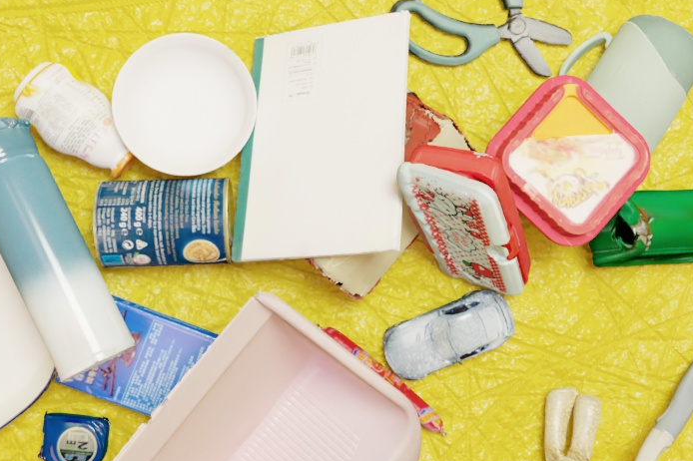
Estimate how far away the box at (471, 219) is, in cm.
74.7
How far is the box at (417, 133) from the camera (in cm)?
77.8
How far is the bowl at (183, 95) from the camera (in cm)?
78.6
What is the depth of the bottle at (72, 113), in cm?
77.9
